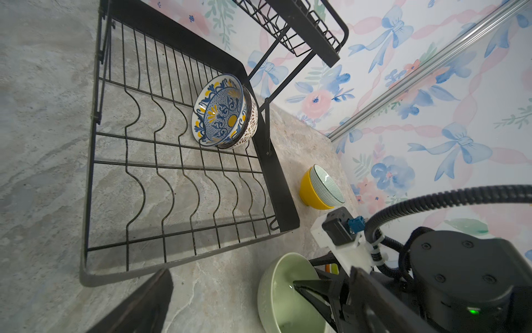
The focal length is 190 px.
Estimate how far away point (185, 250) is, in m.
0.245
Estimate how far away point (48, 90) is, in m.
0.226
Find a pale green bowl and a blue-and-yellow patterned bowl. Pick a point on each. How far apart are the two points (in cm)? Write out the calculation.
Pale green bowl: pixel (287, 315), depth: about 29.3 cm
Blue-and-yellow patterned bowl: pixel (220, 110), depth: about 34.2 cm
Gap across the image: about 33.7 cm
Depth gap = 34.2 - 29.3 = 4.9 cm
Total distance = sqrt(gap across the image^2 + depth gap^2) = sqrt(33.7^2 + 4.9^2) = 34.1 cm
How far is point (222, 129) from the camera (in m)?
0.331
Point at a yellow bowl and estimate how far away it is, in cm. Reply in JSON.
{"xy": [309, 197], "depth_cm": 45.0}
